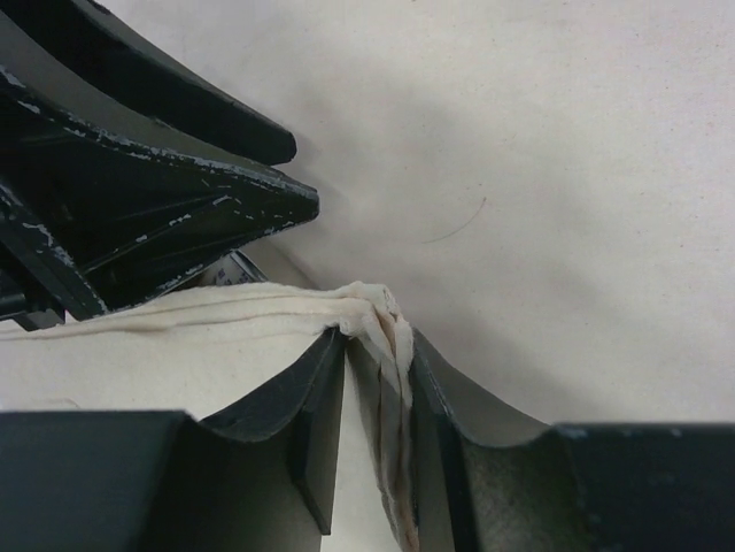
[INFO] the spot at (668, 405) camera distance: 6.3 in
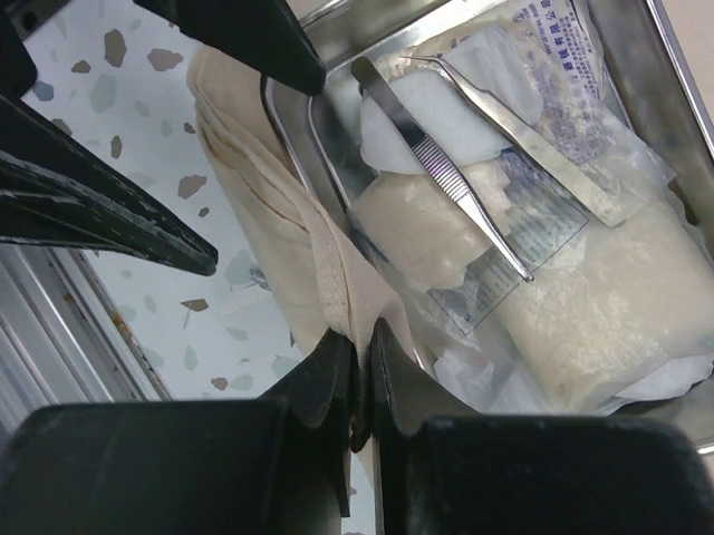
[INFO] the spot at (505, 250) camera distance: 7.8 in
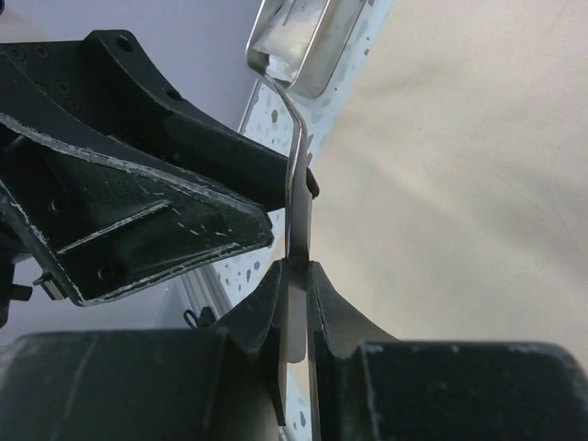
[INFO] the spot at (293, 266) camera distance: 5.3 in
